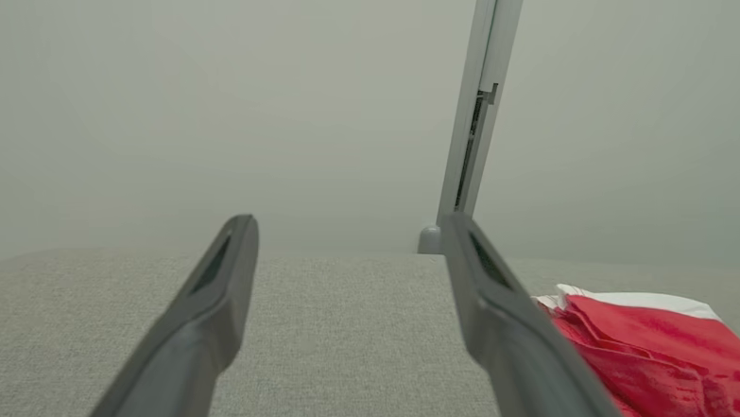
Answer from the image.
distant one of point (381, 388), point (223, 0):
point (223, 0)
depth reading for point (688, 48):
75 cm
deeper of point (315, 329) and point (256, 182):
point (256, 182)
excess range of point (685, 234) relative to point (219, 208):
12 cm
